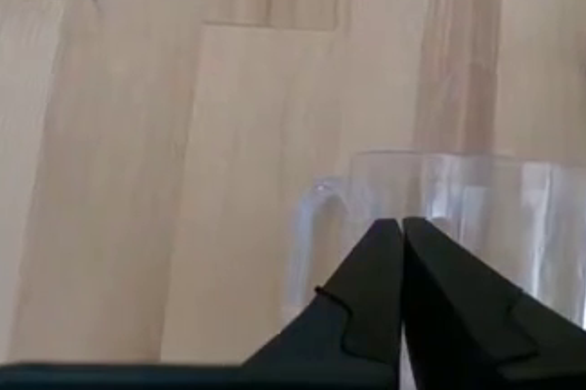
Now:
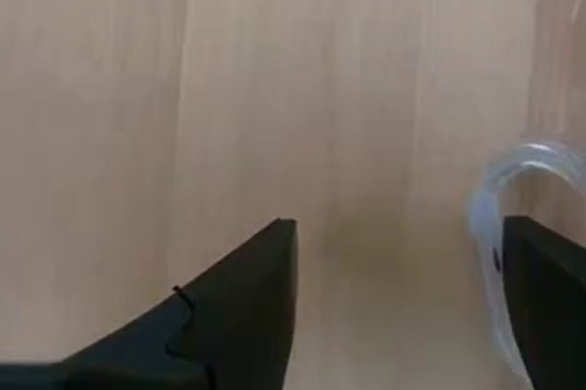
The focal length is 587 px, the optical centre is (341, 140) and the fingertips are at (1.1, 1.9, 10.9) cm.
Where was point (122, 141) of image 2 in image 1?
[146, 177]
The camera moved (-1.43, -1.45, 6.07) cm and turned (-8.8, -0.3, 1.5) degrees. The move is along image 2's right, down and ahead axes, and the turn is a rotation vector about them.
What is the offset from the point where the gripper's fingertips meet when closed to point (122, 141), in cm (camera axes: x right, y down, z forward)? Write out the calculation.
Match in image 1: (146, 177)
Lens distortion: small
With the camera's turn undone = (146, 177) rotated by (8.8, 0.3, -1.5) degrees = (149, 92)
Disparity in y = 92 − 141 = -49 px
Pixels from centre = 92 − 140 = -48 px
Depth = (focal length × move down − pixels from centre × move ahead) / disparity = (587 × (-1.45) − (-48) × 6.07) / (-49) = (-851.15 − (-291.36)) / (-49) = -559.79 / (-49) = 11.4 cm
Right of the camera = (x − centre x) × depth / focal length = (122 − 341) × 11.4 / 587 = -4.3 cm
Down from the camera = (y − centre y) × depth / focal length = (141 − 140) × 11.4 / 587 = 0.0 cm
Offset = (right, down, depth) − fingertips = (-4.3, 0.0, 11.4) − (1.1, 1.9, 10.9) = (-5.4, -1.9, 0.5) cm
Would closing now pinch that exact spot? no
